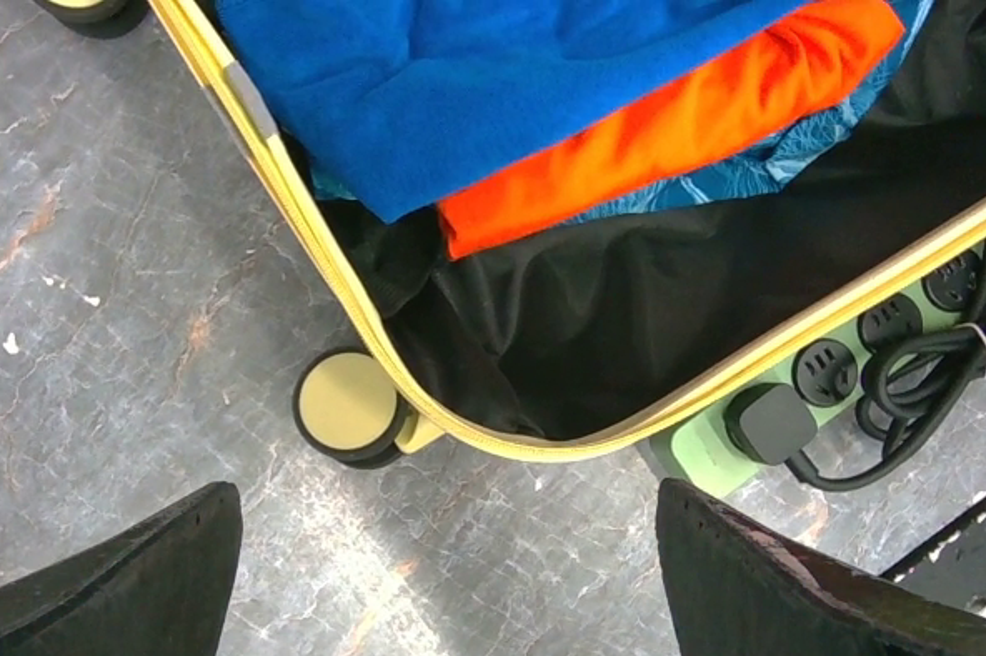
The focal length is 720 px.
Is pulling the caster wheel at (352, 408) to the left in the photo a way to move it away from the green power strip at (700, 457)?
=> yes
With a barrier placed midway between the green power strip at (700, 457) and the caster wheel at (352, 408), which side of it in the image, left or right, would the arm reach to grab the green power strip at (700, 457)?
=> right
